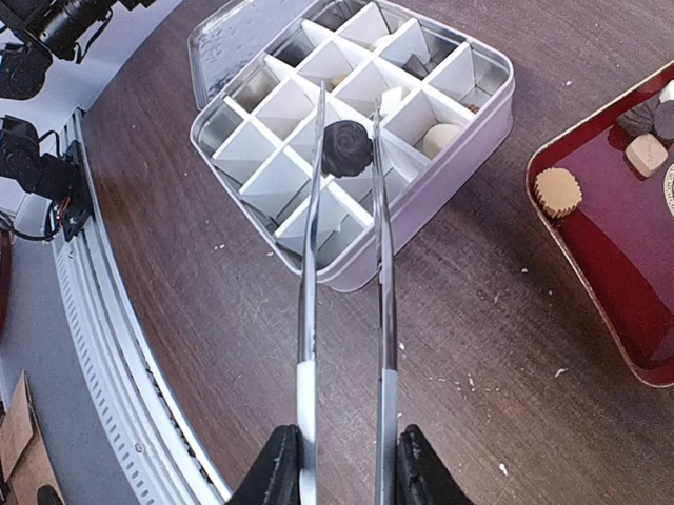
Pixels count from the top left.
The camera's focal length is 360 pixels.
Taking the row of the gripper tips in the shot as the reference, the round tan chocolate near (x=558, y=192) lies above it.
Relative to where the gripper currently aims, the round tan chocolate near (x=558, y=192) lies 0.13 m right and 0.04 m up.
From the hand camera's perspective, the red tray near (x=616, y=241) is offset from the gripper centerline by 0.02 m up.
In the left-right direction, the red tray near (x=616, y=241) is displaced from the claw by 0.17 m right.
